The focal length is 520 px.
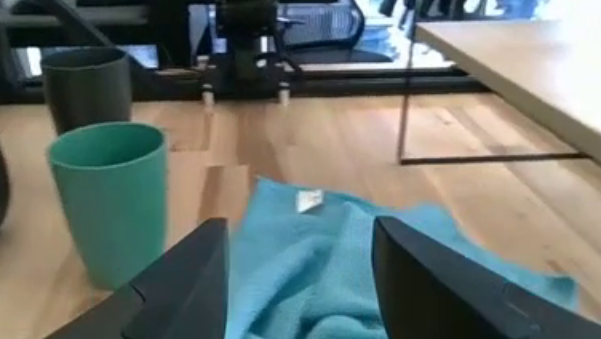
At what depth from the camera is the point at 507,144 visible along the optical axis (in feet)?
2.02

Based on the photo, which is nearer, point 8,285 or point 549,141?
point 8,285

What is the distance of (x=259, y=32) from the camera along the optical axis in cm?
72.9

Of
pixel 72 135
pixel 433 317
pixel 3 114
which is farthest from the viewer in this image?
pixel 3 114

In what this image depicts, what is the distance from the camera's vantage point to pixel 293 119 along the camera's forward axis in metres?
0.68

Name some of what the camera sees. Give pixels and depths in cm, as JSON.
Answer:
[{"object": "cups", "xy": [112, 200], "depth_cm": 32.0}]

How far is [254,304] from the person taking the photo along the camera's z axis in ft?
1.04

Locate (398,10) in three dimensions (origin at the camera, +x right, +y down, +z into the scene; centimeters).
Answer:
(66.9, -109.6, 360.5)

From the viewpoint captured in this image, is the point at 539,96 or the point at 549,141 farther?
the point at 549,141

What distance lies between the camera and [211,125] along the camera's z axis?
0.66 metres

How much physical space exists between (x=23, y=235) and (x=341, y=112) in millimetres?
431

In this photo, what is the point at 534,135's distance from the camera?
2.115 feet

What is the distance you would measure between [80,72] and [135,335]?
15.62 inches

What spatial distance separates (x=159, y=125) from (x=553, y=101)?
0.49 meters

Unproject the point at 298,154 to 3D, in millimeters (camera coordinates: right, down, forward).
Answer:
(-4, -17, 583)

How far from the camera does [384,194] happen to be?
504mm

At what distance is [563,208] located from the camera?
19.12 inches

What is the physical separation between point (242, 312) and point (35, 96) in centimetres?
58.1
